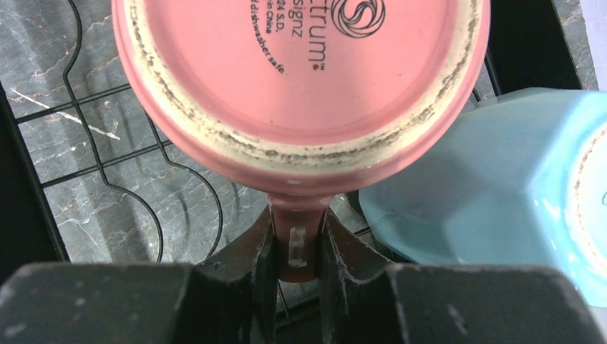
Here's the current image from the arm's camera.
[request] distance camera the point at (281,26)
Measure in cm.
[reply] 6.6 centimetres
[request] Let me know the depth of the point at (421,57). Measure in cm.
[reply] 6.8 centimetres
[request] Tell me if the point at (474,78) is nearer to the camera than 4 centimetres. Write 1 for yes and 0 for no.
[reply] 0
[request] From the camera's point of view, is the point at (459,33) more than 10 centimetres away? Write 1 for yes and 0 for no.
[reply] 0
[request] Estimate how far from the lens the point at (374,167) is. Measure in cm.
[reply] 6.7 centimetres
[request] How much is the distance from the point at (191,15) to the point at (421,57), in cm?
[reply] 5.0 centimetres
